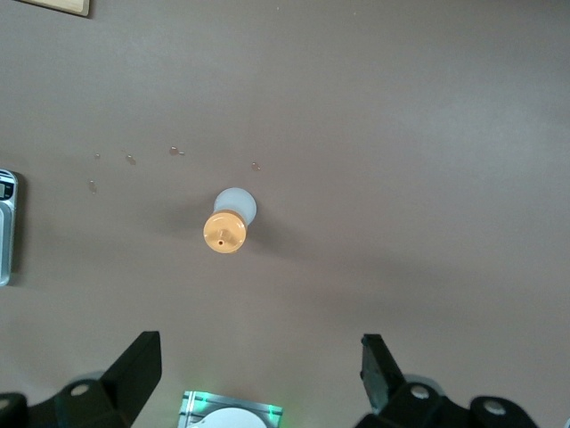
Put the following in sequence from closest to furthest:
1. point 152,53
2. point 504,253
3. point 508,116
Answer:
point 152,53
point 508,116
point 504,253

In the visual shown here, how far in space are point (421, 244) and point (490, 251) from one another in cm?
12.9

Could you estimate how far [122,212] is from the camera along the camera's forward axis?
0.585m

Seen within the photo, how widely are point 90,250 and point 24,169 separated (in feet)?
0.548

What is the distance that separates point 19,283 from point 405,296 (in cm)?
69.5

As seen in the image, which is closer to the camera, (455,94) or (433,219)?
(455,94)

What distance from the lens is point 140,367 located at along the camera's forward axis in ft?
0.424

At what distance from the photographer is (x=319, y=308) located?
633 mm

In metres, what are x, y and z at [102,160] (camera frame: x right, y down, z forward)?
(-0.305, -0.092, 0.566)

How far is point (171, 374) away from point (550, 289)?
0.734 metres

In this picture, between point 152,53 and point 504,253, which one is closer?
point 152,53

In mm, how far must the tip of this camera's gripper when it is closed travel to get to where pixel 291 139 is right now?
445

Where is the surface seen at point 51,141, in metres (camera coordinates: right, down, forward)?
(-0.385, -0.121, 0.557)

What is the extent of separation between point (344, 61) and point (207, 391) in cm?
64.6

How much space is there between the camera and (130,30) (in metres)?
0.526

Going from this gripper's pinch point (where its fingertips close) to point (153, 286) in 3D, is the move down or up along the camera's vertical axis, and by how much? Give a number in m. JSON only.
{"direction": "down", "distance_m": 0.067}

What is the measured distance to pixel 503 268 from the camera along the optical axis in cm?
62.7

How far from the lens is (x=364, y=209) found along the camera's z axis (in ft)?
1.957

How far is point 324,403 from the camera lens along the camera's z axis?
2.221 ft

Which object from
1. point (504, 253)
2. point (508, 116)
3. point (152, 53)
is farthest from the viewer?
point (504, 253)

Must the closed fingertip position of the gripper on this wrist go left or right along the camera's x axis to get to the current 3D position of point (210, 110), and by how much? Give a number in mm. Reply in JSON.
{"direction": "left", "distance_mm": 113}

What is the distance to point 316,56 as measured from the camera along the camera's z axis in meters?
0.543

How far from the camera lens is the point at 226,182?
1.901ft

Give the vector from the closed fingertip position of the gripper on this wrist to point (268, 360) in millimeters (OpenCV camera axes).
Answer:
(-25, 216, 489)

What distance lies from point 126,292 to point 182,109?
0.336 m

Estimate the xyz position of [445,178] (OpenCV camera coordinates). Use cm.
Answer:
(27.2, -6.3, 59.0)

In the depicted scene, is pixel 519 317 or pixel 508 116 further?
pixel 519 317
